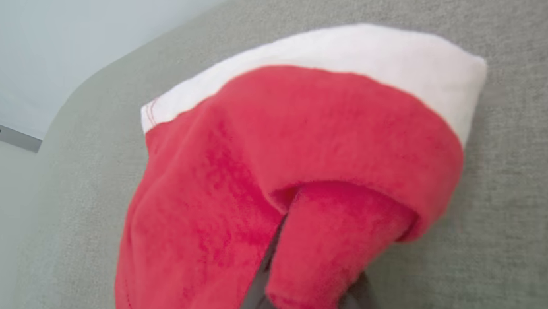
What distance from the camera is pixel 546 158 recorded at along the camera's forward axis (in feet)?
0.304

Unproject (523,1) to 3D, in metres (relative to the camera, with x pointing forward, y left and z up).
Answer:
(0.124, -0.098, 0.061)

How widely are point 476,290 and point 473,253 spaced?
12 mm

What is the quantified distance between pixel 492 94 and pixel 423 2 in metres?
0.067

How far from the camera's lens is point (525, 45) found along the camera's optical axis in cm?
11.4

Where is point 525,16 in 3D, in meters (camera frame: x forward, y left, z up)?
(0.120, -0.096, 0.054)

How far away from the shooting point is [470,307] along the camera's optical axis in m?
0.089

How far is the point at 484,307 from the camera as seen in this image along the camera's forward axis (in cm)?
8.6

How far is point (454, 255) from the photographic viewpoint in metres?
0.099

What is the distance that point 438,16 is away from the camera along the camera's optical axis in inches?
5.88

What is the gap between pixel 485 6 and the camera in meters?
0.135

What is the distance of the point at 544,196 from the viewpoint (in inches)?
3.48

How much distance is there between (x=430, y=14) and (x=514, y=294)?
0.127 meters

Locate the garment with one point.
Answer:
[315, 267]
